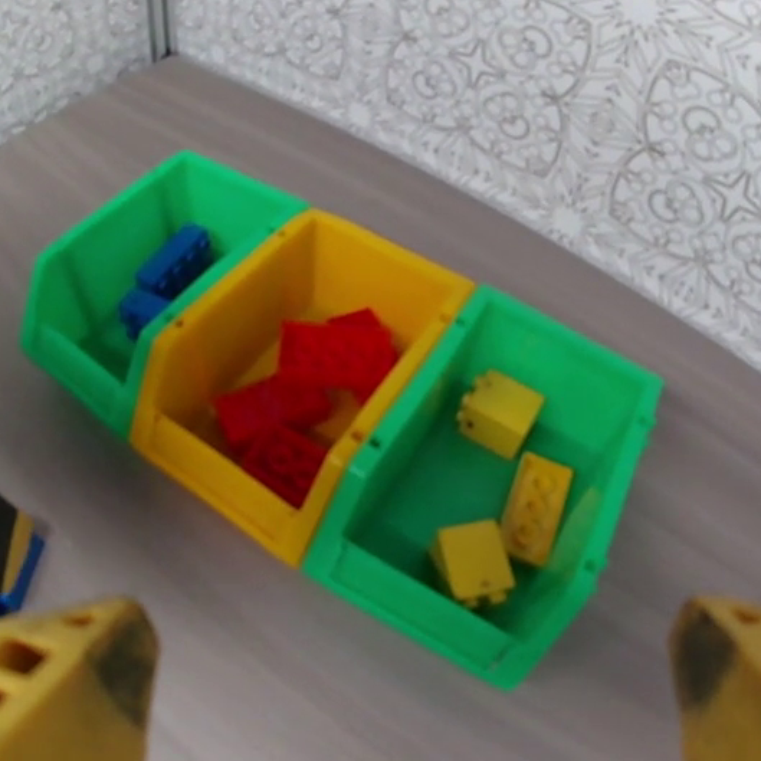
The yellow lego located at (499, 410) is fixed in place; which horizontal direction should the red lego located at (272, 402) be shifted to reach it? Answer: Right.
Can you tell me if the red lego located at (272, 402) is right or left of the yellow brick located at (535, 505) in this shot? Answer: Left.
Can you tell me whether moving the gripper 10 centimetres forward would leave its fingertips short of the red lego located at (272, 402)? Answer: Yes.
